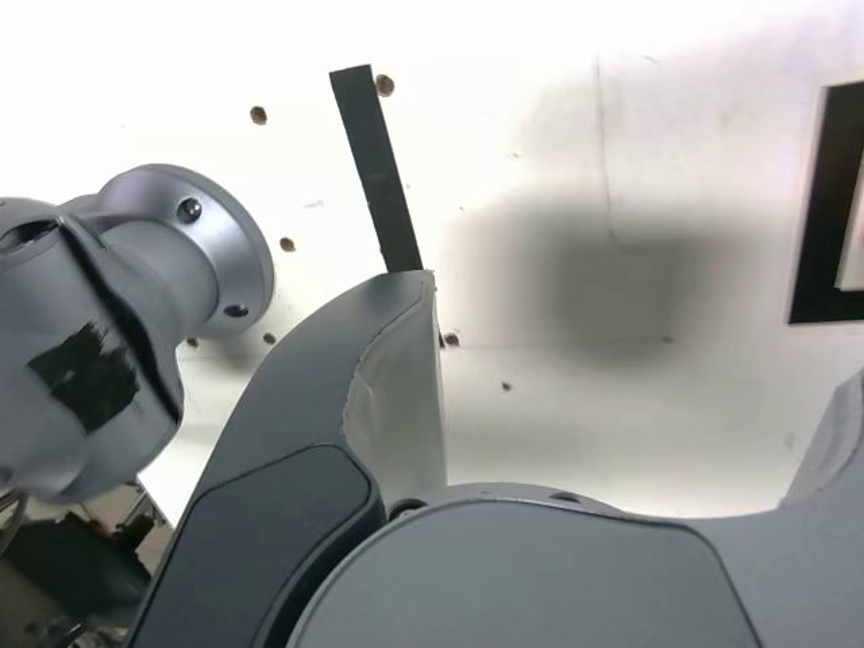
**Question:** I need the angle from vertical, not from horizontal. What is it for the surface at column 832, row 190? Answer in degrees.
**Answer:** 89°

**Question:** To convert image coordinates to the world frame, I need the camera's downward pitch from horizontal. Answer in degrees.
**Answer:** 54°

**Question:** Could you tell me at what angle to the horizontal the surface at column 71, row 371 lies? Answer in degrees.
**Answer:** 73°

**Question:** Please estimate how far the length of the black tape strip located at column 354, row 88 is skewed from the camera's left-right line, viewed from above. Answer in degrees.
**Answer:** 77°

